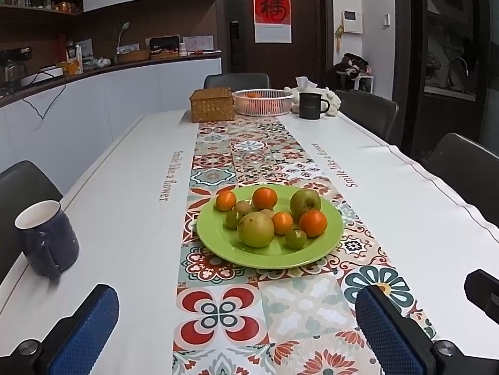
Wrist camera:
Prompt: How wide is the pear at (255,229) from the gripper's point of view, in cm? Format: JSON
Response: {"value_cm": 4.9}

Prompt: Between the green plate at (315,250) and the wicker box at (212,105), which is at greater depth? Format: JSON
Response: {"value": "wicker box"}

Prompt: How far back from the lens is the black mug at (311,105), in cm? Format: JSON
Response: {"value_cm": 102.2}

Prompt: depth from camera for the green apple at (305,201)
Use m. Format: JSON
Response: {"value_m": 0.431}

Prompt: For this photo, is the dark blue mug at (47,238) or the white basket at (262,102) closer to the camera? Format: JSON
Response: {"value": "dark blue mug"}

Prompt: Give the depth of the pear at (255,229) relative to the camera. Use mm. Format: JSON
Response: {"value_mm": 376}

